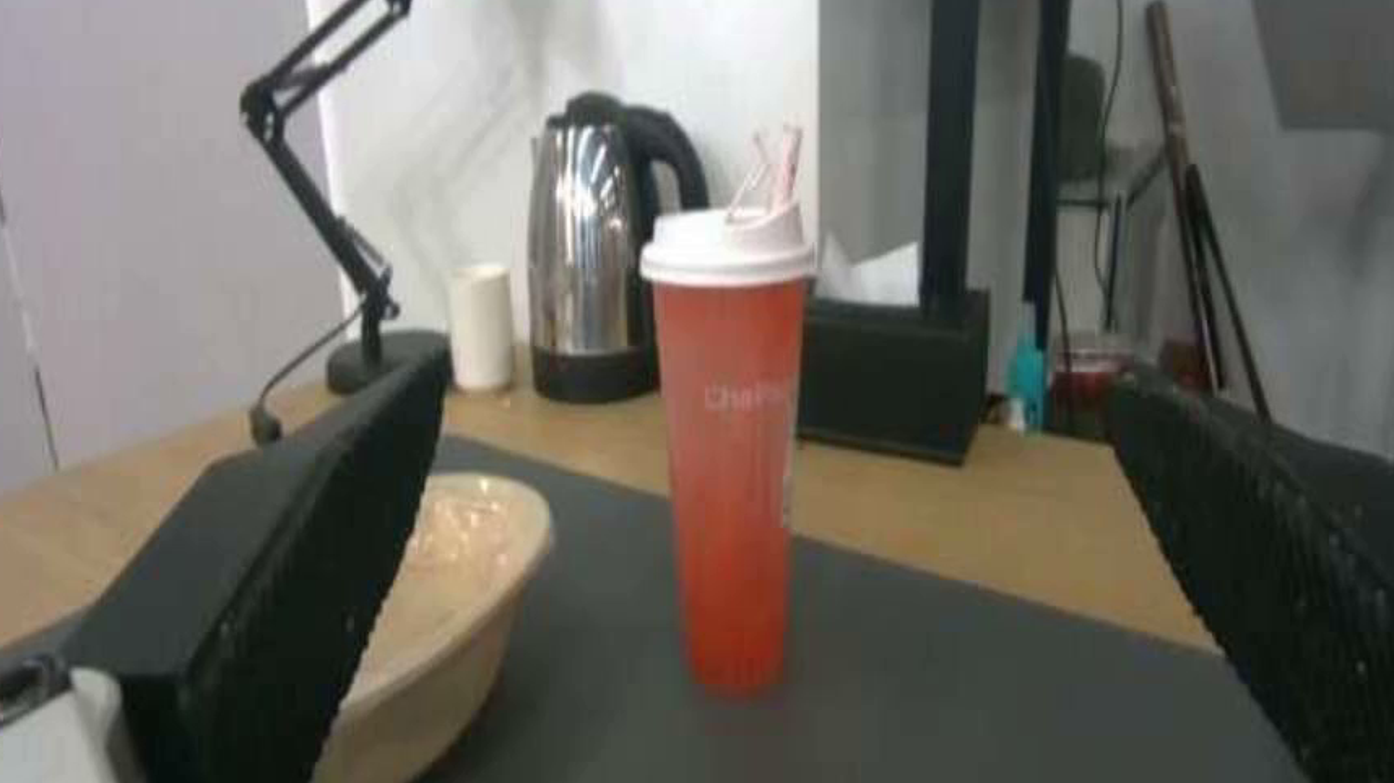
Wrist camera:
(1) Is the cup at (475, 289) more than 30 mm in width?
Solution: Yes
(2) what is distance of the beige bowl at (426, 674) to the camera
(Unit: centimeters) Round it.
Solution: Roughly 34 cm
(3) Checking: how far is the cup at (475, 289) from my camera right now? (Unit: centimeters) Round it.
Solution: Roughly 84 cm
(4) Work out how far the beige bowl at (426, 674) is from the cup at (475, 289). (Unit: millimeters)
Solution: Roughly 540 mm
